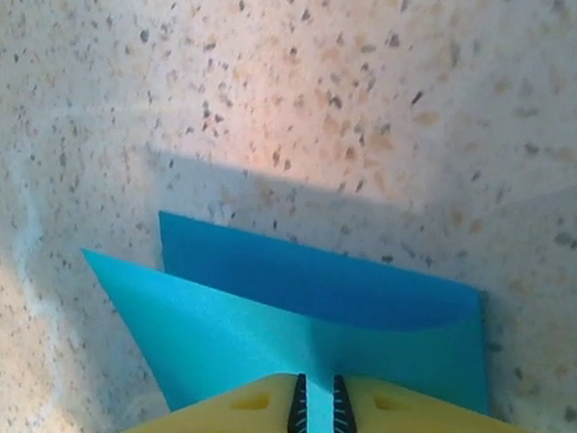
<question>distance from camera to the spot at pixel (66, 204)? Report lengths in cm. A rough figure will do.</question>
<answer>18 cm, roughly.</answer>
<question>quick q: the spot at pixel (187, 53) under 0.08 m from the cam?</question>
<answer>no</answer>
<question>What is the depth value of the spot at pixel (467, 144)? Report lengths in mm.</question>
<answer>Approximately 84 mm.</answer>
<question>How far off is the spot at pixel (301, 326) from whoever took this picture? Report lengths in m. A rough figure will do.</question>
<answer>I'd say 0.11 m.</answer>
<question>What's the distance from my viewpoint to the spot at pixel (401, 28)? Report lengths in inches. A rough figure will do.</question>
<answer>I'd say 3 in.</answer>
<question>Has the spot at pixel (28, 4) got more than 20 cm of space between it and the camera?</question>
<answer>no</answer>
